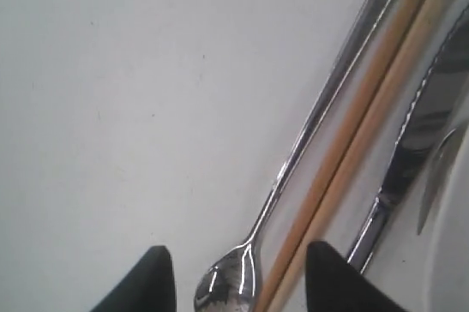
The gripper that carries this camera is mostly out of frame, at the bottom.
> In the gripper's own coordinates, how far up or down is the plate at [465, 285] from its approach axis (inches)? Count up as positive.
-1.3
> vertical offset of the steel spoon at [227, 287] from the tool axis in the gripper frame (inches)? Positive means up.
-2.1
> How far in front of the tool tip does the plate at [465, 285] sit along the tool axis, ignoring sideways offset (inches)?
2.4
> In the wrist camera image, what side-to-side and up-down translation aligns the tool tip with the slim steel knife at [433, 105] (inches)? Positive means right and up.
3.4, 1.7
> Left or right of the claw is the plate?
right
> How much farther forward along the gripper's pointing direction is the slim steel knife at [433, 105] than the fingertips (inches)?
3.1
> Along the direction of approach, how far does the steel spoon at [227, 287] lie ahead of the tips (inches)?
3.5
